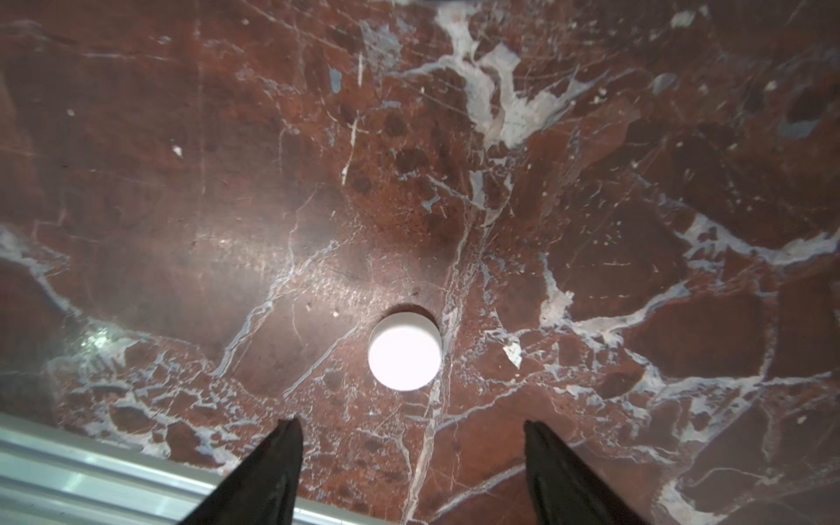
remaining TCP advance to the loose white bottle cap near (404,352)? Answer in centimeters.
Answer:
5.6 cm from the fingertips.
